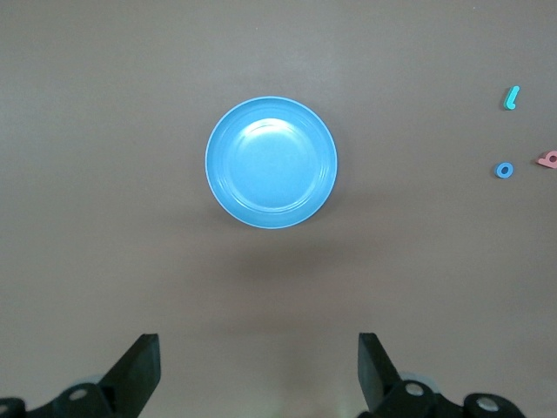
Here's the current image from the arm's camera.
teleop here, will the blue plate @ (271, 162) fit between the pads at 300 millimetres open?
Yes

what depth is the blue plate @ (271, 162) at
52.0 centimetres

